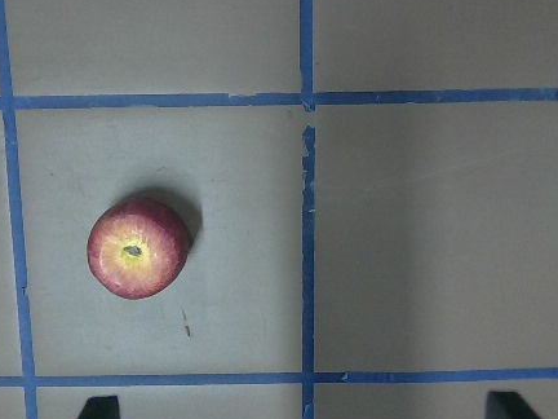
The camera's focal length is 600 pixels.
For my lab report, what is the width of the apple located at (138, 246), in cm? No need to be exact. I'd put it at 8 cm.
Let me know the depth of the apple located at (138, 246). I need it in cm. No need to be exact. About 43 cm.
